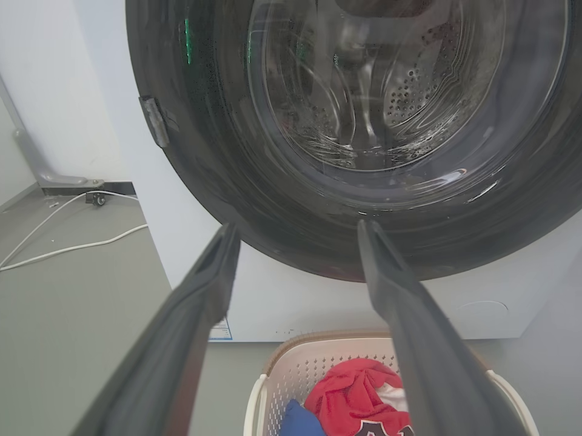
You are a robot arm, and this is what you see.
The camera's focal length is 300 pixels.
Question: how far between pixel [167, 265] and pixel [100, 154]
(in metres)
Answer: 0.767 meters.

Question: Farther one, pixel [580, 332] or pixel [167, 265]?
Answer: Pixel [580, 332].

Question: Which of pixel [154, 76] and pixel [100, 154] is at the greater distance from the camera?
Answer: Pixel [100, 154].

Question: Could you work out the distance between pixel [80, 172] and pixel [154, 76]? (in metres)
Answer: 0.992 meters.

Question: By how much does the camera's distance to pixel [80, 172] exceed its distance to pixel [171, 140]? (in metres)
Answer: 0.751 meters.

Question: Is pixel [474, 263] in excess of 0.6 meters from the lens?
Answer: No.

